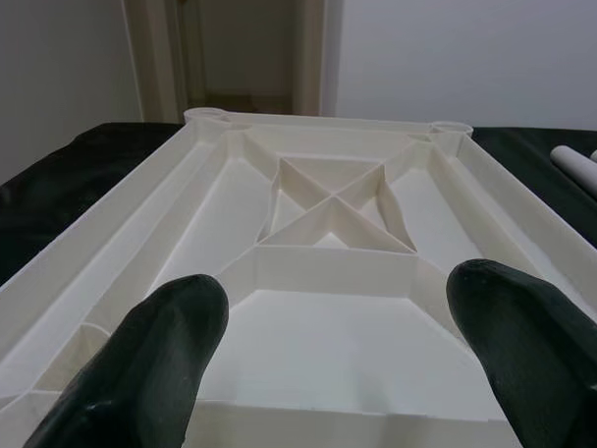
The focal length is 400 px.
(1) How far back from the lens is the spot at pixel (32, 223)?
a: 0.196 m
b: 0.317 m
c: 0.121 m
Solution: b
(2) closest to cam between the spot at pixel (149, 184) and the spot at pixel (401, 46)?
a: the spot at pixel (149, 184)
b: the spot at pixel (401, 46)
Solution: a
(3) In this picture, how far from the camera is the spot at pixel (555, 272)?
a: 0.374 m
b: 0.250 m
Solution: b
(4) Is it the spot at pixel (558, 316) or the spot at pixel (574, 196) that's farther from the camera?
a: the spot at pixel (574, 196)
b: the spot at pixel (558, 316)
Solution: a
